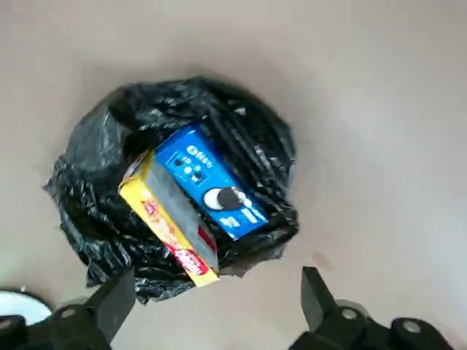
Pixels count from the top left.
Check whether the bag at (109, 219) sits less than 200 millimeters away from the jaw tips.
a: No b: Yes
Answer:
a
